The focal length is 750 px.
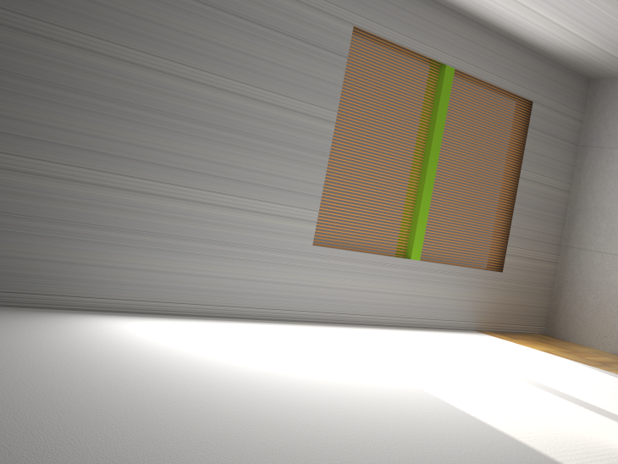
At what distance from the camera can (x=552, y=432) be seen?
4.19 meters

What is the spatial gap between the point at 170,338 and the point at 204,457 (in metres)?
2.07

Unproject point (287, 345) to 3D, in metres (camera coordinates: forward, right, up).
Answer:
(5.33, -0.15, -0.79)

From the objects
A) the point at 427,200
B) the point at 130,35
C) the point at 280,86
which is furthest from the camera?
the point at 427,200

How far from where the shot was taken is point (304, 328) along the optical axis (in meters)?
6.20

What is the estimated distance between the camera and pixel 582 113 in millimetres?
8851

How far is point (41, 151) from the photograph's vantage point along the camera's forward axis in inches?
192

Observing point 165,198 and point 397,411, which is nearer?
point 397,411

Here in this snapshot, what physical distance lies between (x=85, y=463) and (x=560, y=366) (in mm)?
5085

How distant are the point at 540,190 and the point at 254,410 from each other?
19.3 ft

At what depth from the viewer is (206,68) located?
5536mm

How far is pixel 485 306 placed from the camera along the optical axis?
8.13 m

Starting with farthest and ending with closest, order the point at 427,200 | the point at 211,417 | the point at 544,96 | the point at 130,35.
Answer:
the point at 544,96 > the point at 427,200 > the point at 130,35 > the point at 211,417

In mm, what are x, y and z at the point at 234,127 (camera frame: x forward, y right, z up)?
(5768, -571, 809)

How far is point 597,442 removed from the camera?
13.6ft

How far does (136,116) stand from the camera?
524 cm

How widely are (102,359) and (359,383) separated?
149cm

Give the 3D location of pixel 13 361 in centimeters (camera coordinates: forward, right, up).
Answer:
(366, -140, -61)

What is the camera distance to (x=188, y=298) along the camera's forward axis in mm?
5735

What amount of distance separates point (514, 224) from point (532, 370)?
97.0 inches

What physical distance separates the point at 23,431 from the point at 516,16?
5874mm

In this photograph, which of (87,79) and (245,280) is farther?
(245,280)
